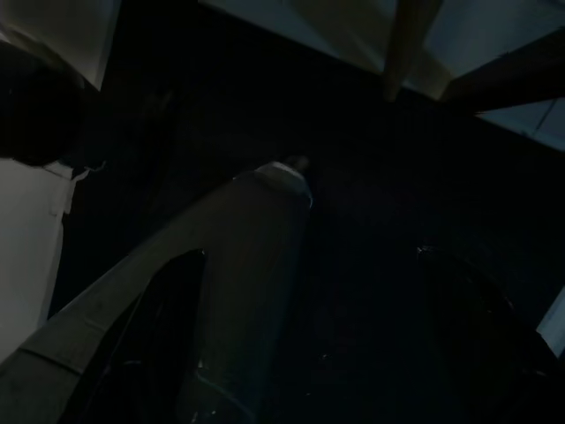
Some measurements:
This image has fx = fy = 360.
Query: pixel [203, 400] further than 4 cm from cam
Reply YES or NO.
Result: YES
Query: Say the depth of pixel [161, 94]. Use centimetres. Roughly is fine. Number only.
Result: 59
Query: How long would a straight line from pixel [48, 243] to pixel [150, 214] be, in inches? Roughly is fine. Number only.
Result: 8
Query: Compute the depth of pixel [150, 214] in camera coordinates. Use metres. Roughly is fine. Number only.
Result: 0.62
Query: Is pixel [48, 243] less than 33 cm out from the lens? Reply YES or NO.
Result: NO
